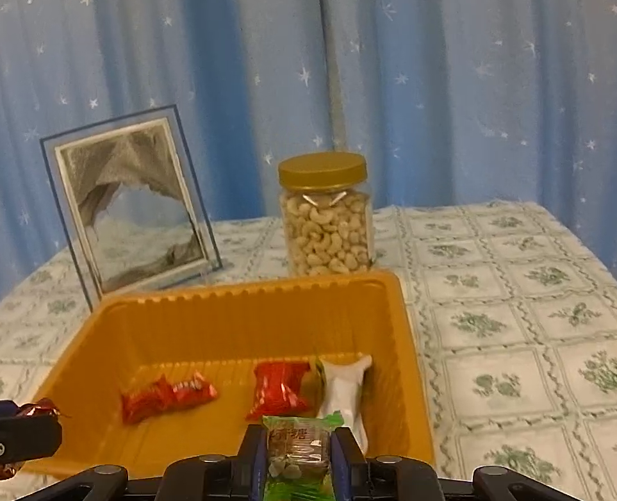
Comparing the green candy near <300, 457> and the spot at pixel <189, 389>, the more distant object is the spot at pixel <189, 389>.
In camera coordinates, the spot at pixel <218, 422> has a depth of 13.8 in.
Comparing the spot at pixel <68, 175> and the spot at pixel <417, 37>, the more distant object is the spot at pixel <417, 37>.
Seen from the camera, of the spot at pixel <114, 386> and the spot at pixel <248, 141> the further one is the spot at pixel <248, 141>.
